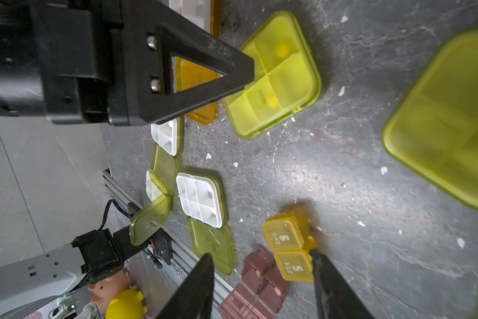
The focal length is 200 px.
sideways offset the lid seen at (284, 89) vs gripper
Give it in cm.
Right: 1.3 cm.

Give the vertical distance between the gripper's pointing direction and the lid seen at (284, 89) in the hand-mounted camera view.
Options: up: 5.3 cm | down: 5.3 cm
up: 5.3 cm

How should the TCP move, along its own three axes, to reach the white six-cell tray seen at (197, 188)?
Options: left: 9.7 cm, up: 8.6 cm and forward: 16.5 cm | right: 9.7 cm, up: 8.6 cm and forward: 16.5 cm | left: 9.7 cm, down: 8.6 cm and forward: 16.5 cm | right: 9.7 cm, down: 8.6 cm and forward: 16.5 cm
left: 9.7 cm, down: 8.6 cm and forward: 16.5 cm

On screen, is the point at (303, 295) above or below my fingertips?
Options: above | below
below

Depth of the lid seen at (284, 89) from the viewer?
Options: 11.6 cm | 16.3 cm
16.3 cm

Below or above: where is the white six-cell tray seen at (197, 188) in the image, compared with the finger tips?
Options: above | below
above

